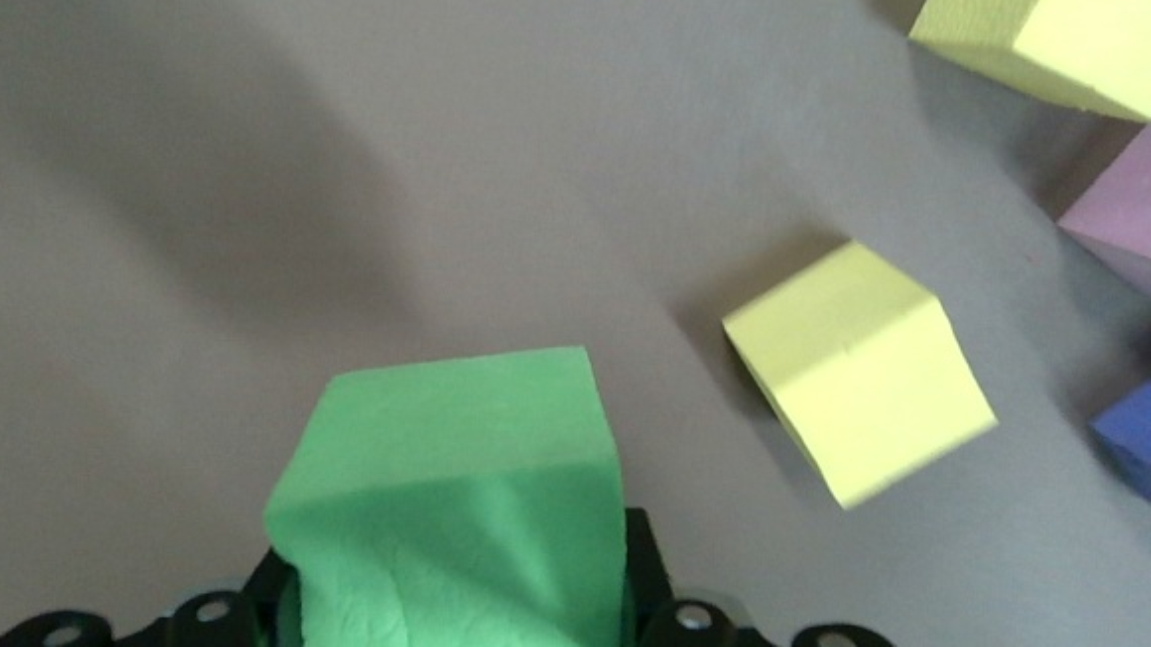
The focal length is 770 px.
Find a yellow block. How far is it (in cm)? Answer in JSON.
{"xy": [848, 348], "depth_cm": 26.4}
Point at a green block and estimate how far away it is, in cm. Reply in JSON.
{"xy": [447, 517], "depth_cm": 12.2}
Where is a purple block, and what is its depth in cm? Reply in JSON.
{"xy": [1108, 219], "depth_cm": 29.6}
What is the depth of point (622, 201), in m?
0.297
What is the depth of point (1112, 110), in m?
0.253
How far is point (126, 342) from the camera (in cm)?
30.1
